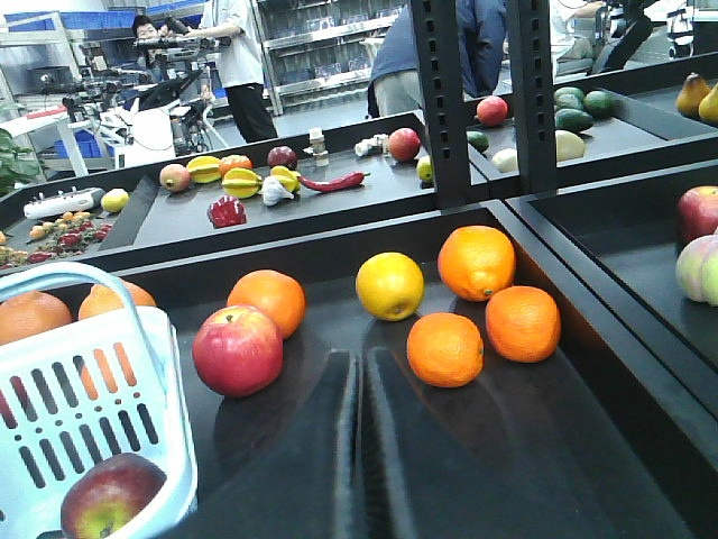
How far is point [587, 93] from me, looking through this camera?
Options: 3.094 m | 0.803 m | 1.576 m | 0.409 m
1.576 m
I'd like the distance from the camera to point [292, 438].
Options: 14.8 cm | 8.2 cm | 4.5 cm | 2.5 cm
8.2 cm
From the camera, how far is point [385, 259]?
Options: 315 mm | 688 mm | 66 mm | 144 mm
688 mm
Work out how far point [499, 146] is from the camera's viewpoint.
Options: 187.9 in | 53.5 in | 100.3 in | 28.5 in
53.5 in
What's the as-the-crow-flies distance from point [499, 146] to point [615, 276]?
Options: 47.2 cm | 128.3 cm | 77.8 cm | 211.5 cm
77.8 cm
